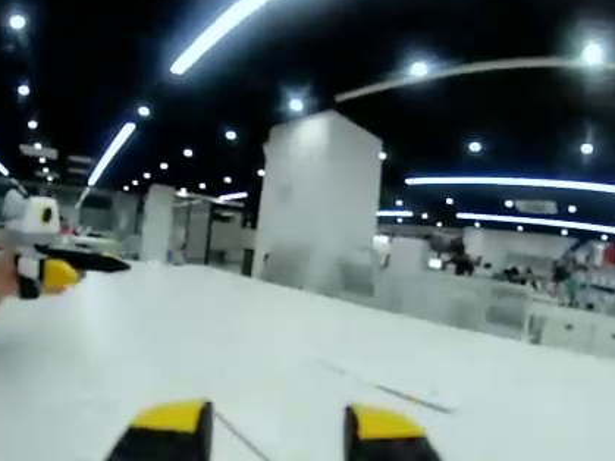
Input: I'd like to know the distance between pixel (386, 49) and pixel (175, 391). (in feet) Return JSON.
Output: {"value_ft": 10}
Input: Please estimate how far pixel (466, 411) lies from pixel (307, 81). (in feet) Return JSON.
Output: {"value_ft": 11}
Input: Is it more than 0.5 feet from the camera to pixel (466, 411)? Return JSON.
Output: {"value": true}
Input: depth from camera for pixel (386, 49)
(in feet) Return JSON.
Output: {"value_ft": 8}
